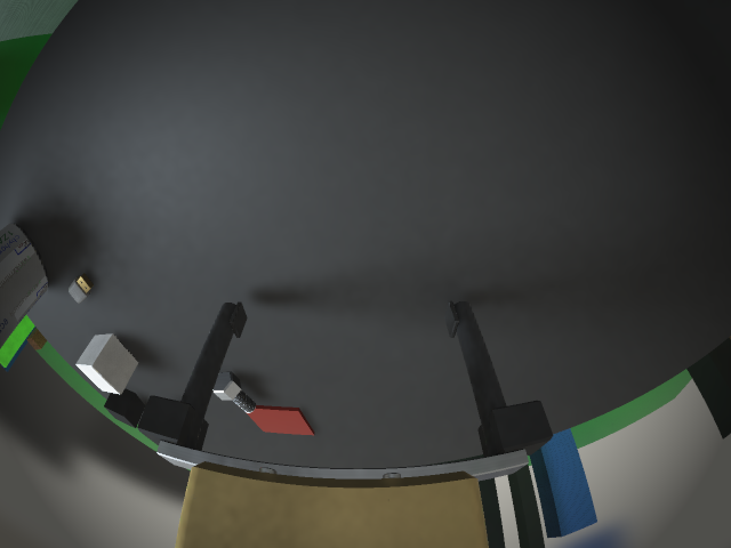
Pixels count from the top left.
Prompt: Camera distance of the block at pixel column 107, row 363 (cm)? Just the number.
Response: 16.2

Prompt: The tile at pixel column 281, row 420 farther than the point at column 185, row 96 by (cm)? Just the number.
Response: 14.5

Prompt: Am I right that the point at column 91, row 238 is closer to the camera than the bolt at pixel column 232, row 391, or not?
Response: Yes

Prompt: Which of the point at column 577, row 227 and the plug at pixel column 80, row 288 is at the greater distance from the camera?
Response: plug at pixel column 80, row 288

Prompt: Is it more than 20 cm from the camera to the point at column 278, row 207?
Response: No

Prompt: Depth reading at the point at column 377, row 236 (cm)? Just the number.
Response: 12.2

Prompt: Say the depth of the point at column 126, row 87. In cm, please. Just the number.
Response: 7.6

